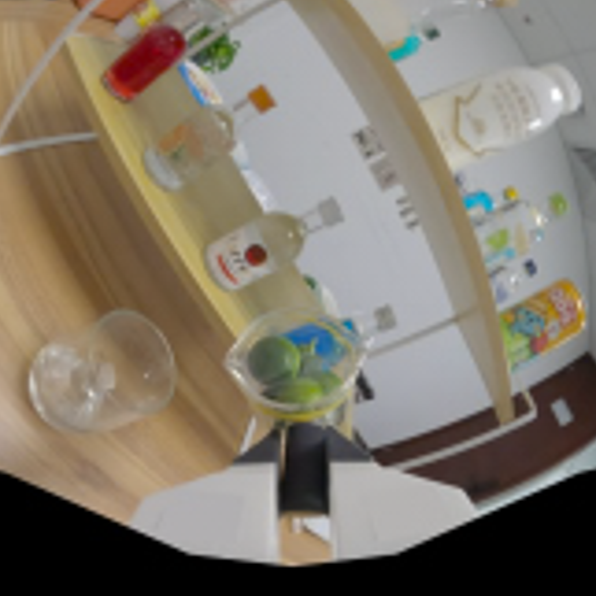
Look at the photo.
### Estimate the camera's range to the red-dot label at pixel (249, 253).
20.8 cm

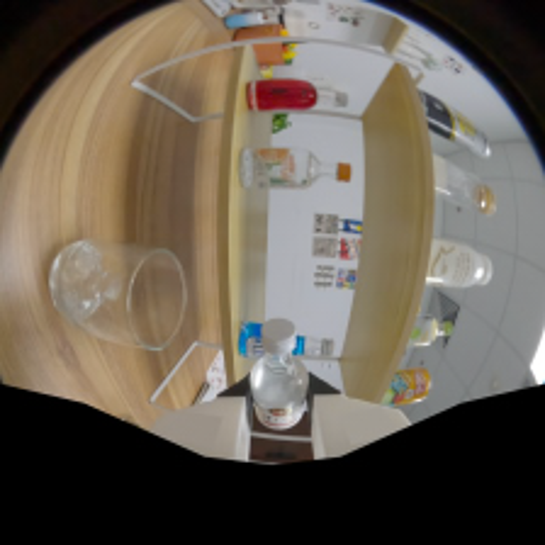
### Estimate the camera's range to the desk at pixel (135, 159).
20.2 cm

